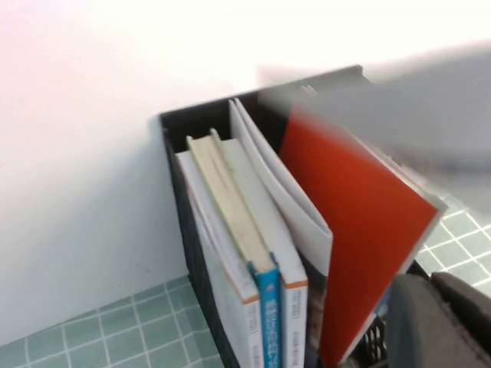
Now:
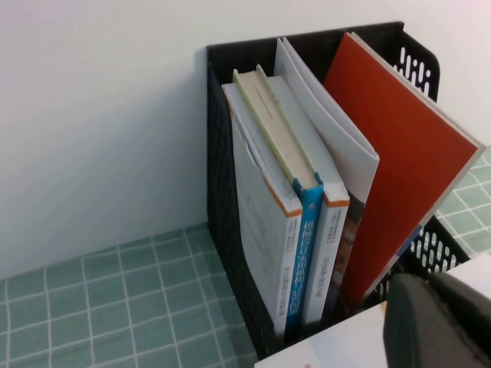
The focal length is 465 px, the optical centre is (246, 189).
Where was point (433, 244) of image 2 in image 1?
hidden
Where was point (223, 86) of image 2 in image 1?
[177, 155]
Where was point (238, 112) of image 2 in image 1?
[193, 184]
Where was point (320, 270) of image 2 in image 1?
[290, 342]
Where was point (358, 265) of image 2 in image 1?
[338, 318]
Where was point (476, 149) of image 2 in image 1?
[436, 211]
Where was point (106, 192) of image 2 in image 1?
[78, 262]
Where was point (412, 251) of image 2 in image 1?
hidden
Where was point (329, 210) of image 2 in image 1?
[288, 291]
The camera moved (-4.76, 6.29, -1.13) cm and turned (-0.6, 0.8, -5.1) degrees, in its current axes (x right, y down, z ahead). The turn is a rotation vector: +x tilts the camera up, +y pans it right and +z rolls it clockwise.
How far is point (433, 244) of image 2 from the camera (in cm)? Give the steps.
In image 1: hidden, so can't triangulate
Estimated depth ≈ 62.7 cm
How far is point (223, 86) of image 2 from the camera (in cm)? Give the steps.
In image 1: (177, 155)
Lens distortion: small
Corrected for the turn = (177, 155) rotated by (0.6, -0.8, 5.1) degrees = (174, 144)
Parallax in y = 144 - 86 = 58 px
Pixels from centre = 144 - 189 = -45 px
Depth = (focal length · move down - pixels from centre · move ahead) / parallax = (465 · 6.29 - (-45) · (-1.13)) / 58 = (2924.85 - 50.85) / 58 = 2874 / 58 = 49.6 cm
